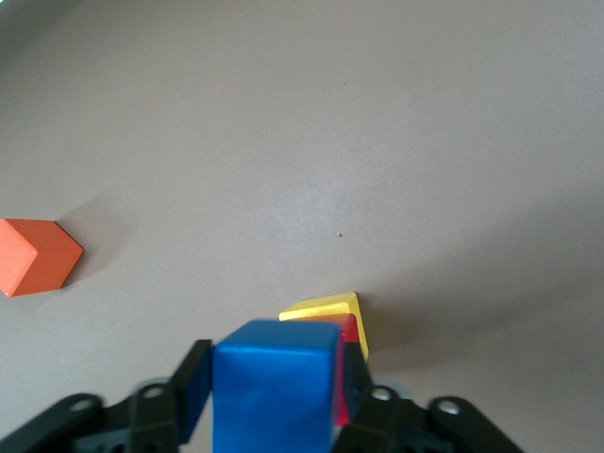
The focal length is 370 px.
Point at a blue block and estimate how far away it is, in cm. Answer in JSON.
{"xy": [275, 387], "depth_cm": 13.6}
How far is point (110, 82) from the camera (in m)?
0.35
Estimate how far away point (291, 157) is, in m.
0.30
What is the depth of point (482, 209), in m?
0.26
